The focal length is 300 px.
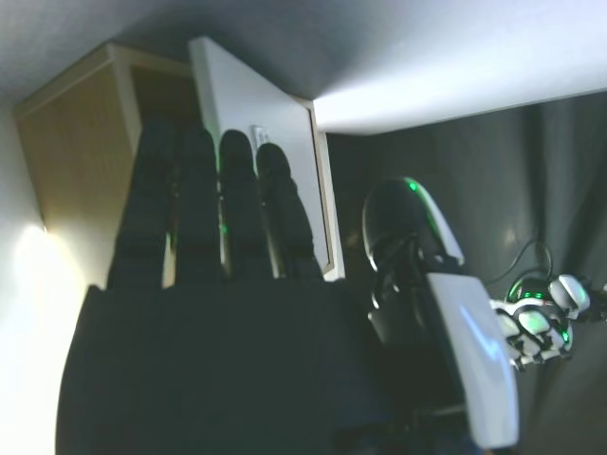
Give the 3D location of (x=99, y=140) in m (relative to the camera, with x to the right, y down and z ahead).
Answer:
(-0.170, -0.086, 0.242)

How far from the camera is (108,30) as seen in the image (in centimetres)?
19.3

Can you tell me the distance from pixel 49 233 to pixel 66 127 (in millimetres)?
137

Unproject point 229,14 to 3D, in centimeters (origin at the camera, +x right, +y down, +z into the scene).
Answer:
(-5.1, -15.5, 19.6)

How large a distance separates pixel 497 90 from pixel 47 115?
62.2 cm

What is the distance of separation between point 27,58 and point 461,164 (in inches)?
30.61

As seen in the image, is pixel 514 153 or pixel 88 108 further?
pixel 514 153

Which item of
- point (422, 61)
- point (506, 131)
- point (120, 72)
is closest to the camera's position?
point (120, 72)

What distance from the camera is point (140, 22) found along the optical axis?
0.623 feet

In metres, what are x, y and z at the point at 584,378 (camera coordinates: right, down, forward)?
(0.758, 0.364, 0.768)

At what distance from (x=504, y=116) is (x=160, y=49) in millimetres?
712

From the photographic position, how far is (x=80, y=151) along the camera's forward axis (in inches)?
10.26

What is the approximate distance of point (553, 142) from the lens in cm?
63.5

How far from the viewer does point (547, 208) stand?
682 mm

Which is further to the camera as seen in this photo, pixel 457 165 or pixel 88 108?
pixel 457 165

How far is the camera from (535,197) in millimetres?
685

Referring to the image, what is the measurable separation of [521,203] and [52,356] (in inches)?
36.00

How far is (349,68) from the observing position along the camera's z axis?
1.085 feet

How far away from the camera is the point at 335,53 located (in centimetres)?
28.3

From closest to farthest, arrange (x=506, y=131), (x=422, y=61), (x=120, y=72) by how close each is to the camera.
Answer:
(x=120, y=72) < (x=422, y=61) < (x=506, y=131)

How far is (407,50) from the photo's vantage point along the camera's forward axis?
29.6 cm

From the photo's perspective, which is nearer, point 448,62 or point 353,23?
point 353,23

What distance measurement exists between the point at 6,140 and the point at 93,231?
0.508 ft
